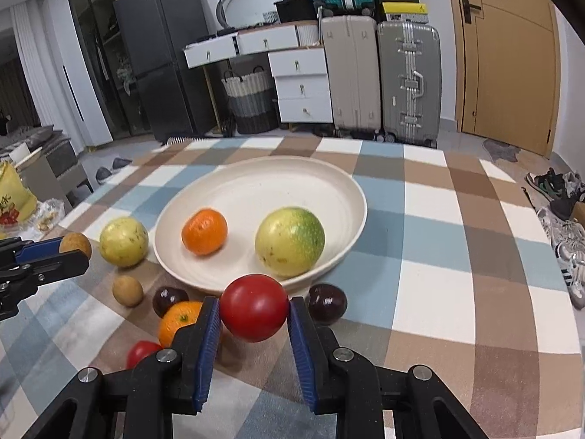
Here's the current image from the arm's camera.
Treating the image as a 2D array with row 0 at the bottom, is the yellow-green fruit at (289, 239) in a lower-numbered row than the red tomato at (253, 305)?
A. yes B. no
B.
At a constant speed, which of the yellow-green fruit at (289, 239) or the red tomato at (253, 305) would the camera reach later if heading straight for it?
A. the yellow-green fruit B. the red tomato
A.
